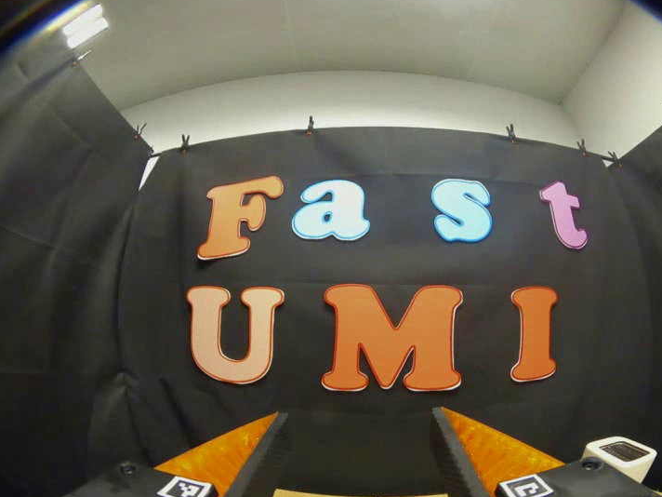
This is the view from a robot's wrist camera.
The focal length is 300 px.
From where the picture was taken, the surface at (178, 255) is about 0.845 meters away.
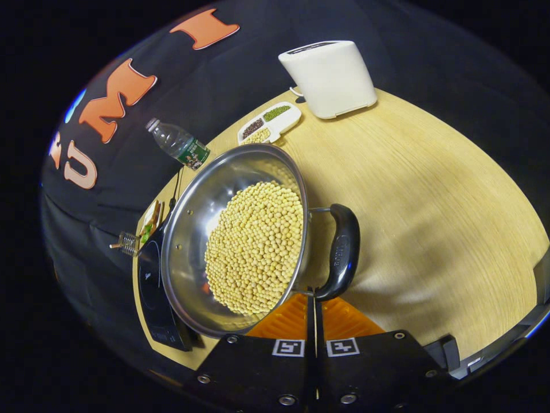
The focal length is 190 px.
From where the picture was taken, the surface at (440, 231) is about 0.113 meters away.
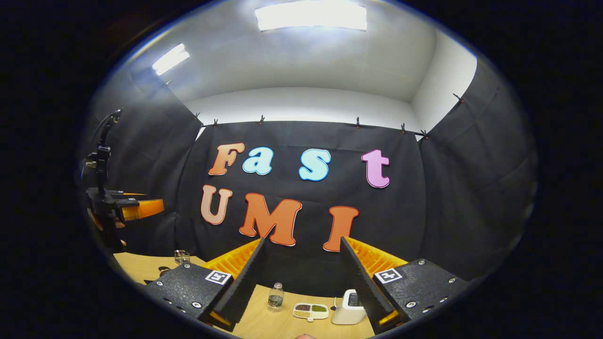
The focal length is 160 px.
From where the picture was taken, the surface at (313, 75) is about 1.720 meters away.
